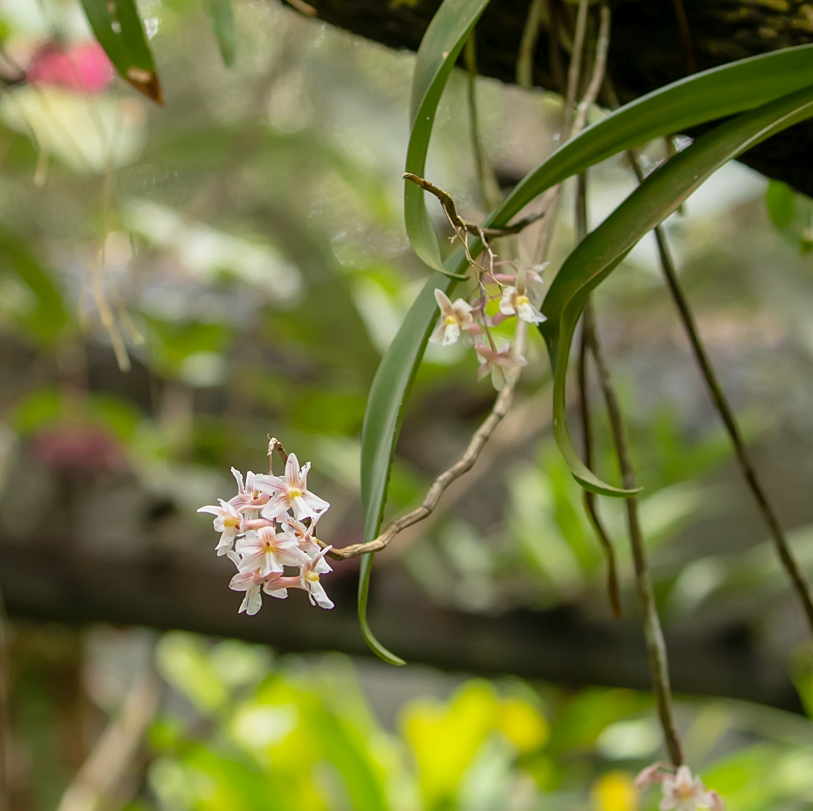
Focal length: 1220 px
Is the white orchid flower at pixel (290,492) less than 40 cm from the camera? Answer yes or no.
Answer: Yes.
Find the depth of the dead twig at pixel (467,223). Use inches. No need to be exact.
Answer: Approximately 12 in.
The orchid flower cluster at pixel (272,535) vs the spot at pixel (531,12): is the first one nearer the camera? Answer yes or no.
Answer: Yes.
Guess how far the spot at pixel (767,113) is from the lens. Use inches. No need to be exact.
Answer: Approximately 12 in.
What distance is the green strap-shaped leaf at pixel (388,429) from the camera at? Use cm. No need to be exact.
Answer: Approximately 31 cm.
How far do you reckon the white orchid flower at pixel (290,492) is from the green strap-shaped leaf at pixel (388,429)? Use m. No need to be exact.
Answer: Approximately 0.04 m.
